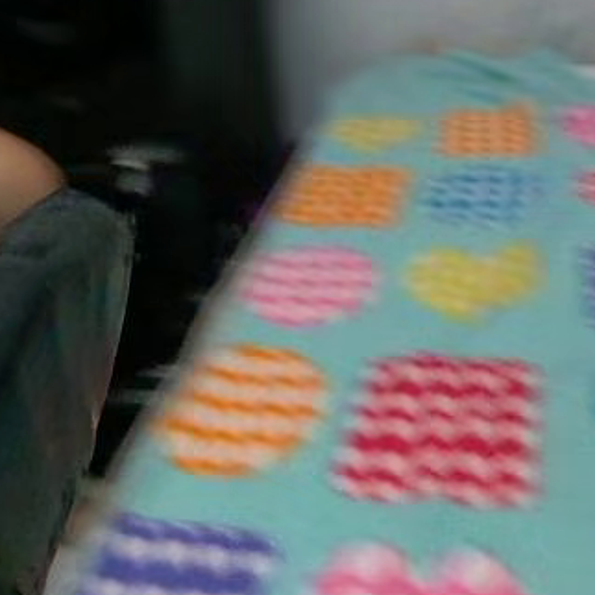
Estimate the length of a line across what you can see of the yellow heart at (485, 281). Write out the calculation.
Real size ≈ 11.6 cm
Edges: (409, 287), (540, 278)
Apparent size = √((540 − 409)² + (287 − 278)²) = 131 px
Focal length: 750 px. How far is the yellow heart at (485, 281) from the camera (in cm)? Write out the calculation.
Distance = focal length × real size ÷ apparent size = 750 × 11.6 ÷ 131 = 66.4 cm
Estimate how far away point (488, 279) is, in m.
0.67
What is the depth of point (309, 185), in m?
0.87
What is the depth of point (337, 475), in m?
0.50
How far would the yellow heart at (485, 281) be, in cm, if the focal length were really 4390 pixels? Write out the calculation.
Distance = focal length × real size ÷ apparent size = 4390 × 11.6 ÷ 131 = 388.7 cm
